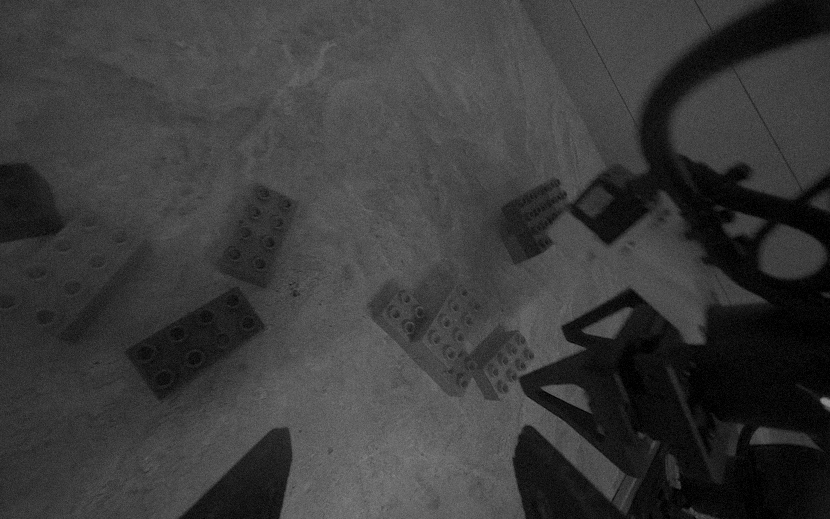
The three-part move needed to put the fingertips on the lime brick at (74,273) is 6.7 in left, 0.8 in up and 2.8 in forward.
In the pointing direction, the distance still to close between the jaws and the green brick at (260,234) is 5.0 in.
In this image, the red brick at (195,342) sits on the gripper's left.
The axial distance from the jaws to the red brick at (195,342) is 2.7 in.
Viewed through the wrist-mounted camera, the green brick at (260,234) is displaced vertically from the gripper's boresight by 0.8 in up.
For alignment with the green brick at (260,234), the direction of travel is left.
